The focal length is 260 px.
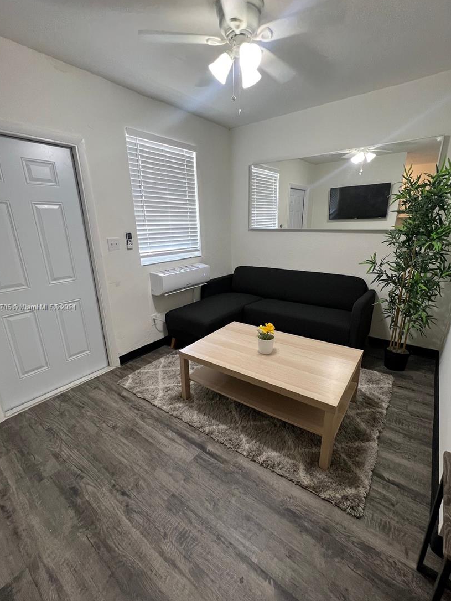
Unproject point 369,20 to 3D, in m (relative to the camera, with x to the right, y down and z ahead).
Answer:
(0.87, -1.68, 1.63)

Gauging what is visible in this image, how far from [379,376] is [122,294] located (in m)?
2.60

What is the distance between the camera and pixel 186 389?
211cm

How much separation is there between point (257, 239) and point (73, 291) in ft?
7.83

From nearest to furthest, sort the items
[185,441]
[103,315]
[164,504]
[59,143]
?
[164,504] → [185,441] → [59,143] → [103,315]

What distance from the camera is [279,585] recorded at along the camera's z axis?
1.03 m

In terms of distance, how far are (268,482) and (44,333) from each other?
204cm

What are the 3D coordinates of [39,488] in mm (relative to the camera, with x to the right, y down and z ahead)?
(-1049, 1066, 1438)

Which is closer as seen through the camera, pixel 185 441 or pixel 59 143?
pixel 185 441

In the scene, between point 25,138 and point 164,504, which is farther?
point 25,138

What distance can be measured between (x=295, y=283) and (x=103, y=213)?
225cm

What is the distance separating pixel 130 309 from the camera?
2.75 meters

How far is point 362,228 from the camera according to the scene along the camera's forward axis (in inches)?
113

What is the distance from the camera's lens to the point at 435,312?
8.58ft

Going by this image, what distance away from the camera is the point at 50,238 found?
2.11 m

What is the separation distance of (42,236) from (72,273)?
1.19 ft

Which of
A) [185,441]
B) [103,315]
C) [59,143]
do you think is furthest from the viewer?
[103,315]

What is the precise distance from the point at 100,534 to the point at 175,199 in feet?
9.70

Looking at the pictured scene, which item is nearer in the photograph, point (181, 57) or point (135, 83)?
point (181, 57)

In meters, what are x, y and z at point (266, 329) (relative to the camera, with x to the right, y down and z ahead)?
(0.30, 0.21, 1.91)

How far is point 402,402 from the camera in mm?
2079

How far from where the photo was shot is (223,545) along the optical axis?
1169 millimetres

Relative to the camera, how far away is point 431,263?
2236 millimetres
